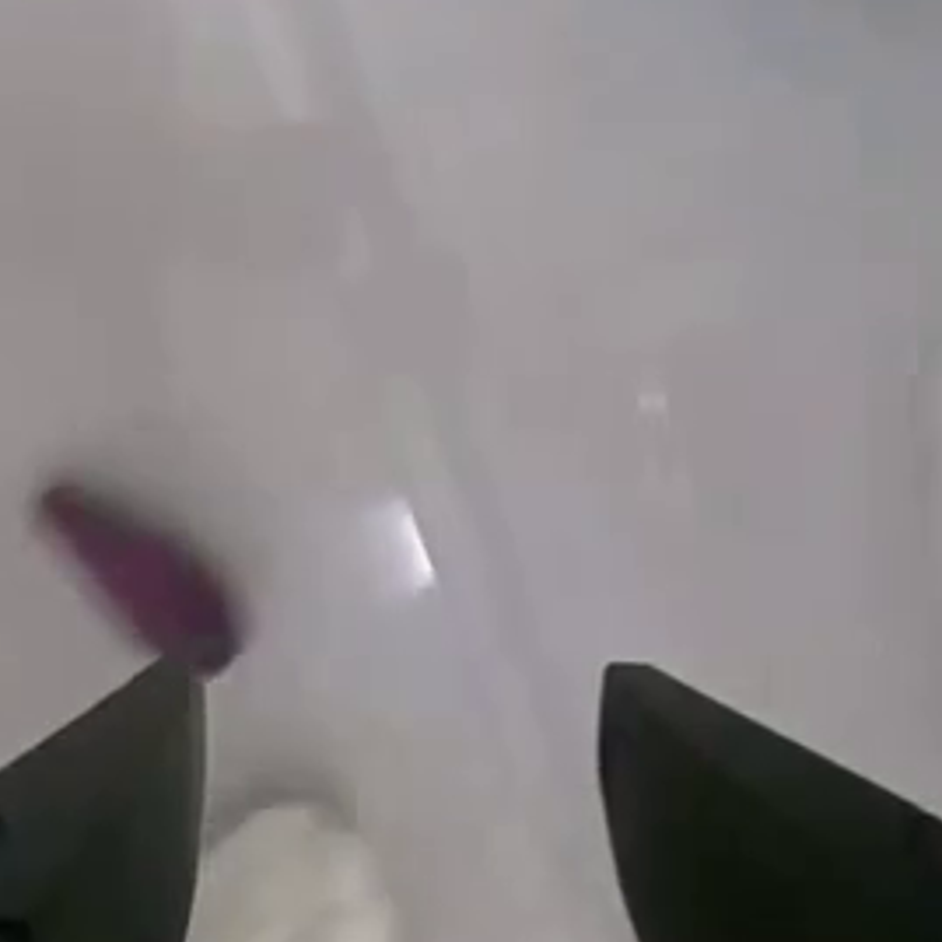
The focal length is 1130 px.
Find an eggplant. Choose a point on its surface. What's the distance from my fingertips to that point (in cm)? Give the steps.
Where the fingertips would meet: at (418, 696), depth ≈ 10.9 cm
Eggplant: at (141, 572), depth ≈ 25.3 cm
Ahead = object depth − fingertip depth = 25.3 − 10.9 = 14.4 cm
Right of the fingertips ≈ -4.8 cm
Down from the fingertips ≈ -0.3 cm
Distance = √(ahead² + right² + down²) = √(14.4² + (-4.8)² + (-0.3)²) = 15.2 cm
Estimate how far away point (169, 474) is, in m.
0.26
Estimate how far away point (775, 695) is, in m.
0.32
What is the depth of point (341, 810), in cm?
30.6
